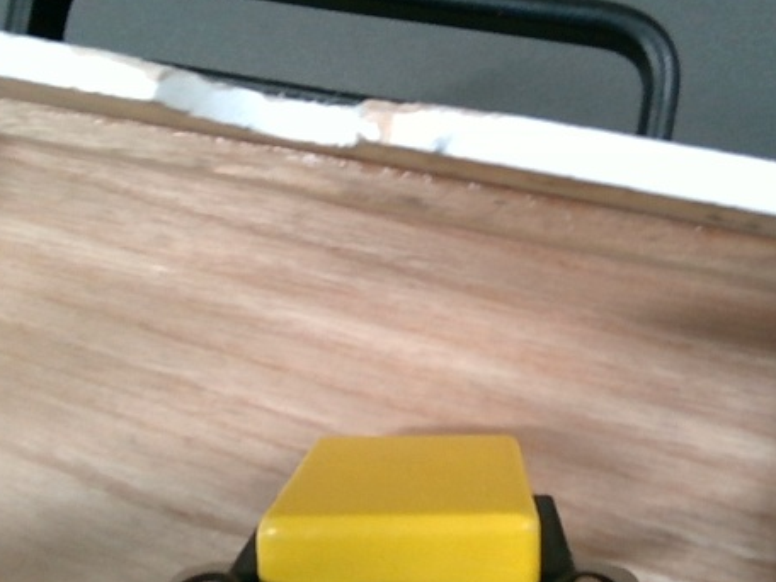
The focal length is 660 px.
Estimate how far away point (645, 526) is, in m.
0.174
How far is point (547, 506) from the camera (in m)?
0.151
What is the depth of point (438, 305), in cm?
17.8
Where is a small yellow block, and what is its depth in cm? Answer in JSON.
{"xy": [399, 542], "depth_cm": 11.1}
